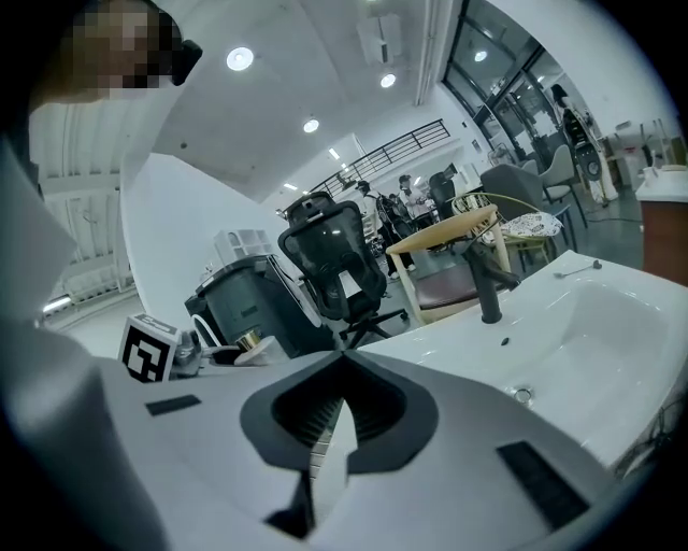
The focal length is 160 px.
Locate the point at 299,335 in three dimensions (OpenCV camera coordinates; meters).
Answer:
(-0.328, 0.469, 1.139)

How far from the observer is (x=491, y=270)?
9.73 inches

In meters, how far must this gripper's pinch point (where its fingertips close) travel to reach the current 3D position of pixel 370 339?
1.350

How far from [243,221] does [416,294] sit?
10.888 ft

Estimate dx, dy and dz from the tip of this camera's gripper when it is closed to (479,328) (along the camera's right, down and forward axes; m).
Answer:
(0.303, 0.071, 0.176)

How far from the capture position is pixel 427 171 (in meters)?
4.707

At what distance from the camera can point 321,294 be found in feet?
3.474

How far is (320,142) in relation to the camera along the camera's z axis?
474.0 centimetres

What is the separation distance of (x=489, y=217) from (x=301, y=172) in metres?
6.174

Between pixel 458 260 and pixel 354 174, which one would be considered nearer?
pixel 458 260

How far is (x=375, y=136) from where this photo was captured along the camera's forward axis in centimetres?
468.4

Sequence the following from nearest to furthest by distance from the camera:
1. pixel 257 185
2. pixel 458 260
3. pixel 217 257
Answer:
pixel 458 260
pixel 217 257
pixel 257 185

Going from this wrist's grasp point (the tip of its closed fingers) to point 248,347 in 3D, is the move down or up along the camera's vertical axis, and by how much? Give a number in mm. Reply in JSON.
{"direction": "down", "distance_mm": 44}

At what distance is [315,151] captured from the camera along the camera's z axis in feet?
16.013

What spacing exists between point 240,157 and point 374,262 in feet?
19.797

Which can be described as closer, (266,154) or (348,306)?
(348,306)

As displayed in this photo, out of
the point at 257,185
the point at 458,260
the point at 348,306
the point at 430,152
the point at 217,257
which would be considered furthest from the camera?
the point at 257,185

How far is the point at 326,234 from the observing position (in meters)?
0.942

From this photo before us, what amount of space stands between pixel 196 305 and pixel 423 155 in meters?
6.500

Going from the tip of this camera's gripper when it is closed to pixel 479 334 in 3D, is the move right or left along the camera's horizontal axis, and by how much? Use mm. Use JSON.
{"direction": "right", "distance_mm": 293}

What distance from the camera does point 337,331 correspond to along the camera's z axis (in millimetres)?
1696

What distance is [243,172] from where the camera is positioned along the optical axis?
481.1 cm

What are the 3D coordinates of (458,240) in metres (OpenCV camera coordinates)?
(1.873, -0.512, 2.315)

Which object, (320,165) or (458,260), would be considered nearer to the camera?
(458,260)

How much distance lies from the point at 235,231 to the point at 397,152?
5.433 metres

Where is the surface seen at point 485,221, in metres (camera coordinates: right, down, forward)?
(0.426, -0.152, 0.387)

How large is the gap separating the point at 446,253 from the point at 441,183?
1.054 m
